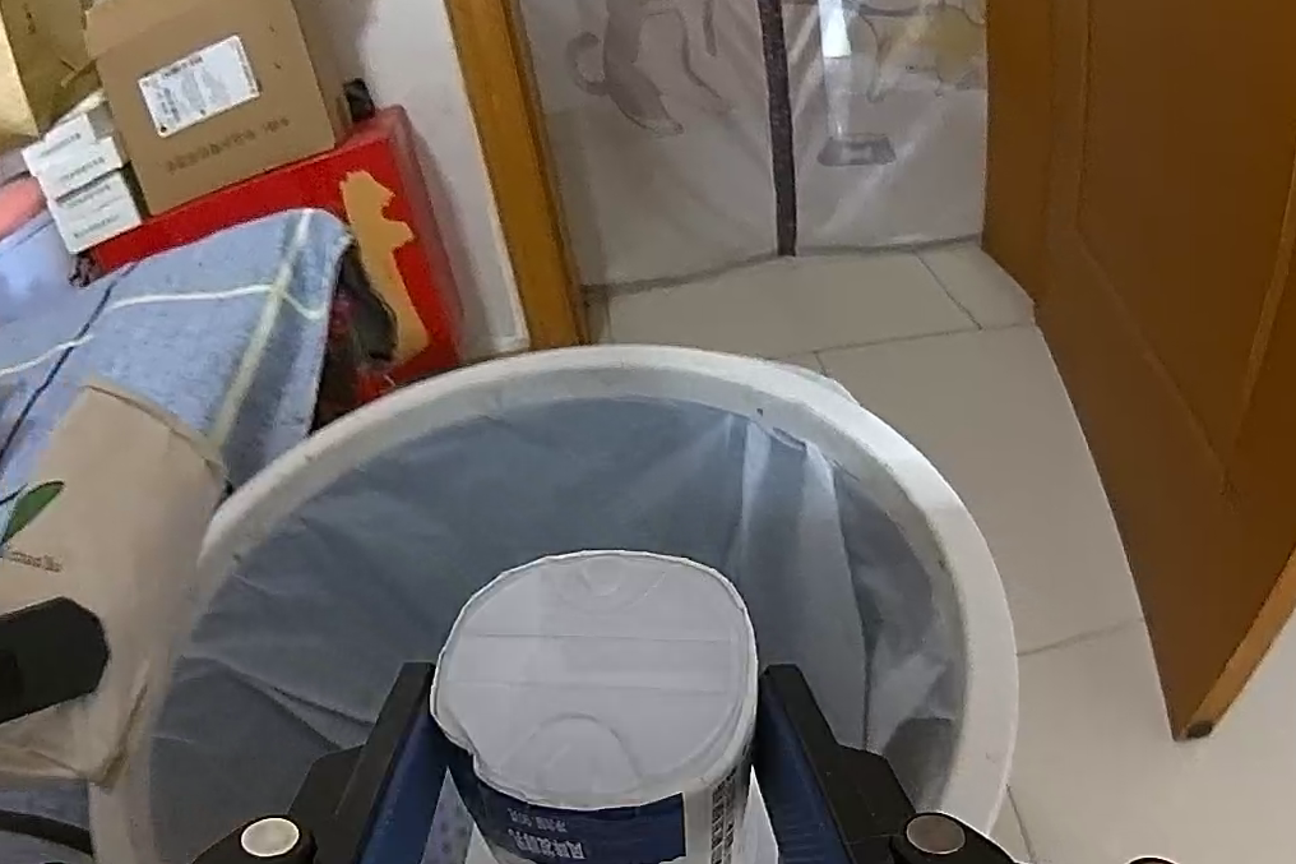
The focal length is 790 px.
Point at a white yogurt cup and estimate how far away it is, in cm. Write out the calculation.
Position in the image: (596, 683)
Edges: (445, 733), (749, 743)
Span in the image = sqrt((749 - 445)^2 + (743 - 733)^2) = 304 px
Physical span ≈ 4.0 cm
Distance = focal length * physical span / span in the image = 790 * 4.0 / 304 = 10.4 cm
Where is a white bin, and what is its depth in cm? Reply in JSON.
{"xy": [341, 568], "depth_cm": 27.3}
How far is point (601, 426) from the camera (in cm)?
27.4
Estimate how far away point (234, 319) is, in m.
0.387
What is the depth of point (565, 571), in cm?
12.1
